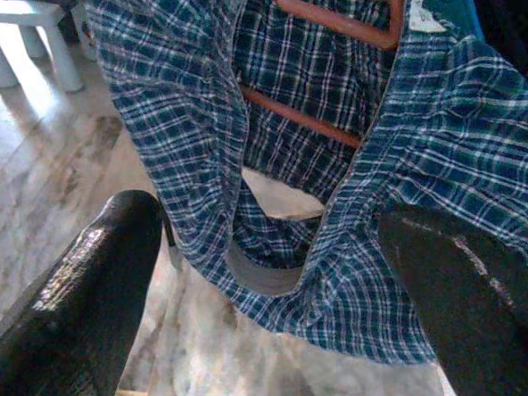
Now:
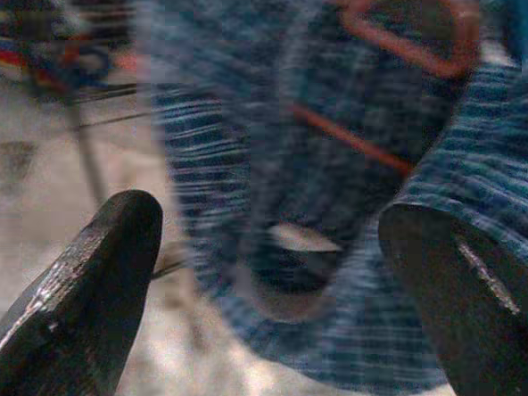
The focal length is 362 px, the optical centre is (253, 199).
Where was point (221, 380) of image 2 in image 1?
[245, 357]
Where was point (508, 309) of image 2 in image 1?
on the gripper
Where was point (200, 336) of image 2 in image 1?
[233, 312]
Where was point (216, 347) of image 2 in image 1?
[246, 325]
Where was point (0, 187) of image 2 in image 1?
[90, 154]
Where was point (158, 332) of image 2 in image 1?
[196, 300]
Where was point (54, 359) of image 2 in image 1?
on the gripper
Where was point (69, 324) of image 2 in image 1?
on the gripper
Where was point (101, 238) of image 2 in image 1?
on the gripper
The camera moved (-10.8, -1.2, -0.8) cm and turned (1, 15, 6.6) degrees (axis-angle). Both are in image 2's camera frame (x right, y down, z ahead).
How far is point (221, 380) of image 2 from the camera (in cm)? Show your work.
In image 1: (245, 357)
Lens distortion: small
With the camera's turn undone = (245, 357) rotated by (-1, -15, -6.6) degrees = (167, 376)
Parallax in x = 167 − 221 = -54 px
Pixels from centre = 167 − 253 = -86 px
Depth = (focal length × move right − pixels from centre × move ahead) / parallax = (362 × (-10.8) − (-86) × (-0.8)) / (-54) = (-3909.6 − 68.8) / (-54) = -3978.4 / (-54) = 73.7 cm
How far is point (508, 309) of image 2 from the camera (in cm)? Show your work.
In image 1: it moves with the camera, so can't triangulate
Depth by eye ≈ 5.8 cm
